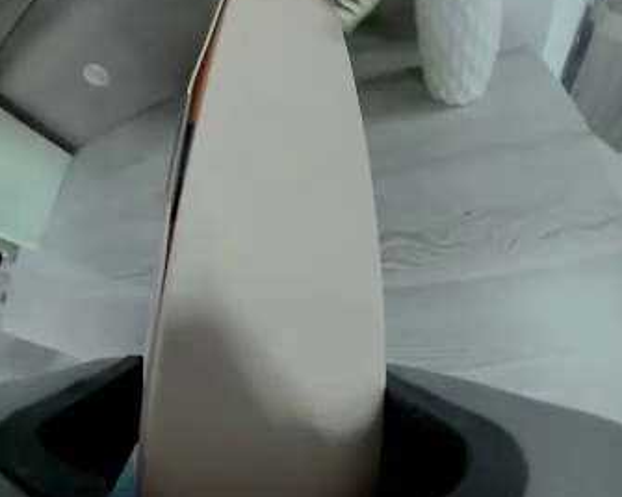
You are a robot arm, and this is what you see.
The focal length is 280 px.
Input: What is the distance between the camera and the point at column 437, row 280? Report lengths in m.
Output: Approximately 0.224 m.
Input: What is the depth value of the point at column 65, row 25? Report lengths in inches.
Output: The depth is 9.4 in.
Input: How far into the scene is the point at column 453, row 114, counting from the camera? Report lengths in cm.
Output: 26.1 cm from the camera.
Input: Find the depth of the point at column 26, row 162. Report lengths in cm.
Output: It's about 38.1 cm away.
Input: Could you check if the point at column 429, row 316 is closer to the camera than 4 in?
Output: no
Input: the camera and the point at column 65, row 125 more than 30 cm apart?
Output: yes
